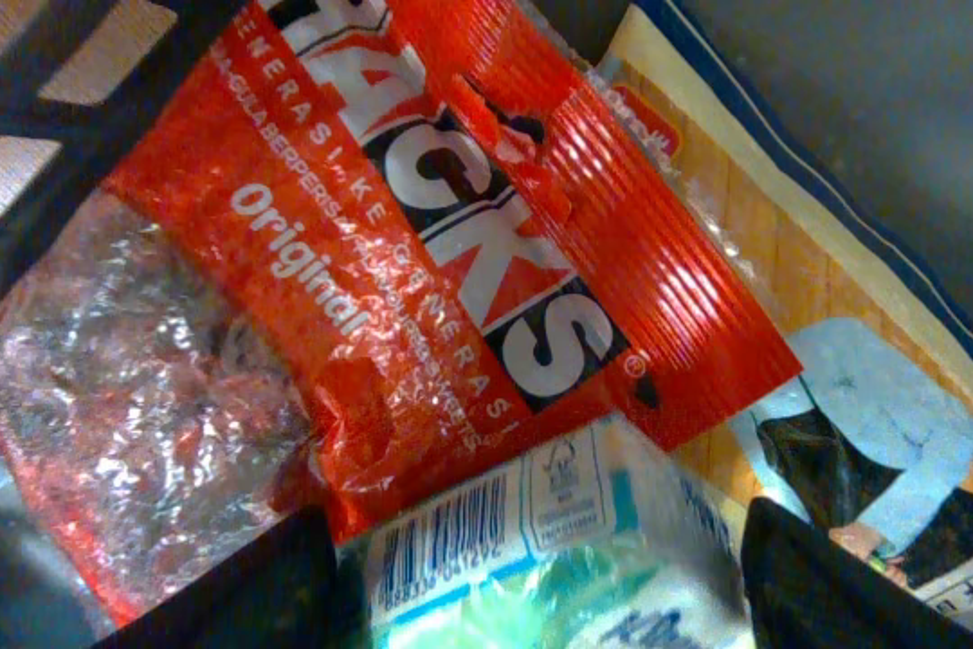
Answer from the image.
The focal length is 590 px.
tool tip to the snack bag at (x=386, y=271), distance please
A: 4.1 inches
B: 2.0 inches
B
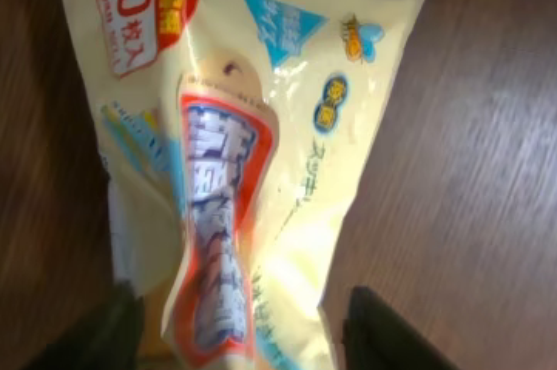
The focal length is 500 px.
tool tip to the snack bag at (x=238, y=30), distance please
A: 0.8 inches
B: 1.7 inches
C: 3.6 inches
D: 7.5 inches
C
